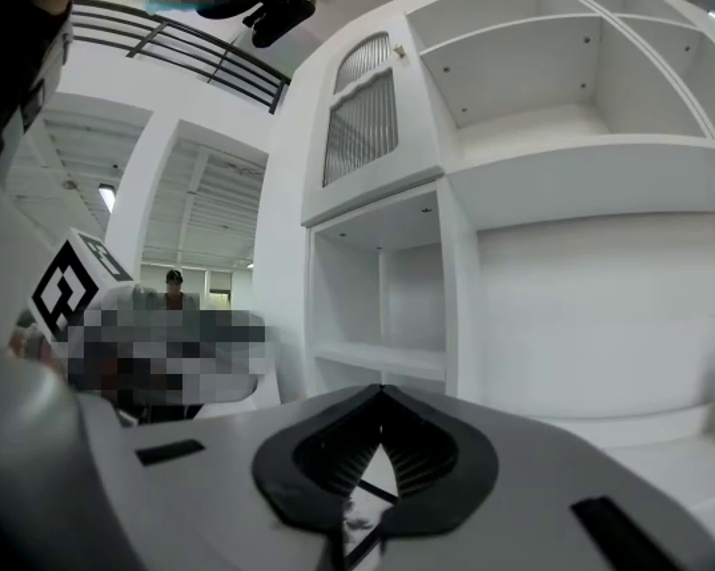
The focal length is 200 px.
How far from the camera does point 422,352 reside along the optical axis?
0.304m

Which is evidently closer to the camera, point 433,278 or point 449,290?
point 449,290

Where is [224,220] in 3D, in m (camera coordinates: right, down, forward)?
(-2.318, -1.118, 3.146)

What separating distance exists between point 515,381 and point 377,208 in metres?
0.455

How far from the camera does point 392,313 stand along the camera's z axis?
1.828 ft

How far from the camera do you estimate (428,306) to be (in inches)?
18.97

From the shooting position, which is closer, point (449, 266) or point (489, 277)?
point (449, 266)

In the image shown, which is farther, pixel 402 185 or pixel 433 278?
pixel 433 278

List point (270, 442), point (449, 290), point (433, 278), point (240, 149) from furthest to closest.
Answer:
point (240, 149) → point (433, 278) → point (449, 290) → point (270, 442)

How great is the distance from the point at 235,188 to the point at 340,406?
118.51 inches

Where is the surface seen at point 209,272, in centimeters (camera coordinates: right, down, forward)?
(-451.6, -41.8, 554.7)

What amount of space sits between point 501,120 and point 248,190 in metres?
2.842

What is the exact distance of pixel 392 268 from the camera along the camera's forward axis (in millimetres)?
564

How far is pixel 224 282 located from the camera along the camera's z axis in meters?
5.910

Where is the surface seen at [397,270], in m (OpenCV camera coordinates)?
(0.111, -0.042, 0.552)

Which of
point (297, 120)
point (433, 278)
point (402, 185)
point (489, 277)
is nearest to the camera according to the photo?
point (402, 185)

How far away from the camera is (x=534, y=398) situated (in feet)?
0.968

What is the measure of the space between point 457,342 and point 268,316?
46.05 inches

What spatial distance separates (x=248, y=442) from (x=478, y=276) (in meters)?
0.432

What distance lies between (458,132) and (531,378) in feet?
2.100

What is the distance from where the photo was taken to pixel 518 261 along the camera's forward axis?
350 mm

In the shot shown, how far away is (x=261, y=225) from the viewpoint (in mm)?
1365

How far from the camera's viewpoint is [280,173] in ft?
4.037
